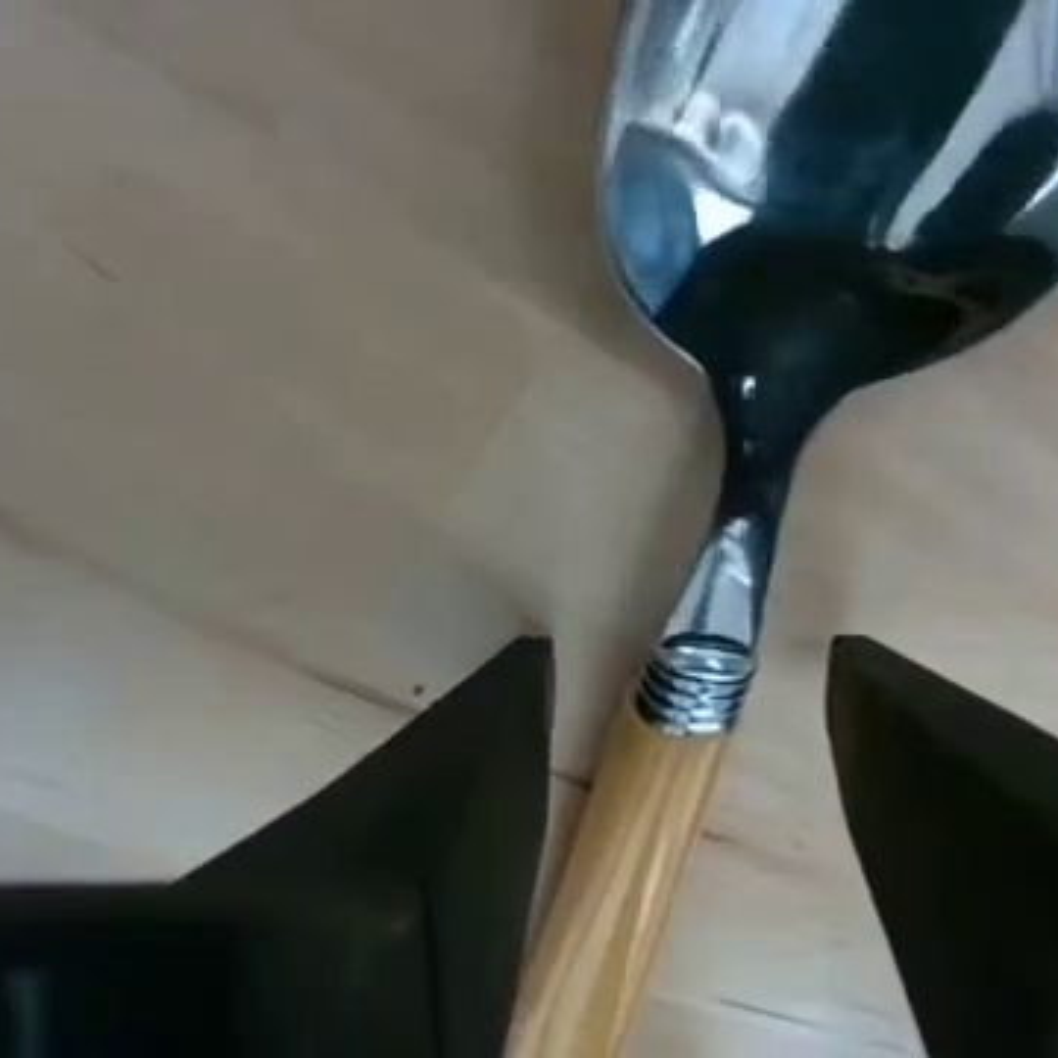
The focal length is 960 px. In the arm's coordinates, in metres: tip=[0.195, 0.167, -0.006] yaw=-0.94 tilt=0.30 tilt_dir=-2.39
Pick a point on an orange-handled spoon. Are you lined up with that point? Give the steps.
Orange-handled spoon: pixel (721, 589)
Going straight down, the gripper lands at: (713, 683)
Gap right in the picture ≈ -0.001 m
Gap up in the picture ≈ 0.018 m
Picture right, in the arm's axes = (cos(yaw), sin(yaw)) = (cos(-0.94), sin(-0.94)) = (0.590, -0.808)
Picture up, in the arm's axes = (-sin(yaw), cos(yaw)) = (0.808, 0.590)
Move = gap right * picture right + gap up * picture up = -0.001 * (0.590, -0.808) + 0.018 * (0.808, 0.590) = (0.014, 0.011) m
Goal = tip + move = (0.195, 0.167) + (0.014, 0.011) = (0.209, 0.178) m
Distance to move = sqrt(0.014^2 + 0.011^2) = 0.018 m
Lined up (within 0.02 m)? 0.018 < 0.02, so yes
